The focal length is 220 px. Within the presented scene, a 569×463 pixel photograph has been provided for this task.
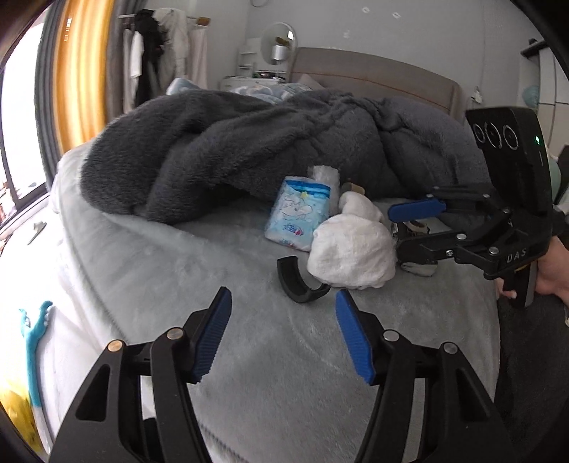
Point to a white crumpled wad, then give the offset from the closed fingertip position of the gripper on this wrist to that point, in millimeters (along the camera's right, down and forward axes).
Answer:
(351, 252), offset (53, -22, 34)

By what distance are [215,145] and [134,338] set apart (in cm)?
19.0

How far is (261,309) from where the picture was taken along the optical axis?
164 millimetres

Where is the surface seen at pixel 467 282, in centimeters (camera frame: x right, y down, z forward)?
(23.4, 6.0, 20.0)

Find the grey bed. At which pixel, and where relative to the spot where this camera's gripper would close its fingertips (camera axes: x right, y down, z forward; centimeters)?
(249, 356), offset (-2.3, 4.7, 0.2)

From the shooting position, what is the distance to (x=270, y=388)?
0.12 meters

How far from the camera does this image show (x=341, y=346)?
14.2 centimetres

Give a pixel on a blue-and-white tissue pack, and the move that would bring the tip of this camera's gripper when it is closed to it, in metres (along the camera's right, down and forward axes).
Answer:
(300,217), offset (0.018, -0.054, 0.094)

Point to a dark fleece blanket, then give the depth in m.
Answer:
(228, 150), 0.200 m

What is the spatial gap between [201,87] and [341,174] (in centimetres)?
195.5

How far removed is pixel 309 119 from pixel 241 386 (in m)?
0.36

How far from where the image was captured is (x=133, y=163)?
0.19 m

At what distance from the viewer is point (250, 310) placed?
6.37 inches

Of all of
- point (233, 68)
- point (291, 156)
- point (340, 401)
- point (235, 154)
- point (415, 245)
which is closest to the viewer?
point (340, 401)

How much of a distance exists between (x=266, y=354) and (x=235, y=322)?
0.03 metres

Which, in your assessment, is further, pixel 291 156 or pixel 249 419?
pixel 291 156

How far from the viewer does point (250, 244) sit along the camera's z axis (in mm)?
234

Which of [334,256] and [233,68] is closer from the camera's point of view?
[334,256]

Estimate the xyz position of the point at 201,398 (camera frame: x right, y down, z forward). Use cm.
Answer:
(-5.4, 10.6, 10.7)

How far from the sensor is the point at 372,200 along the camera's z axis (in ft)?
1.19

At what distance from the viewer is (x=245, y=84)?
181.3 centimetres
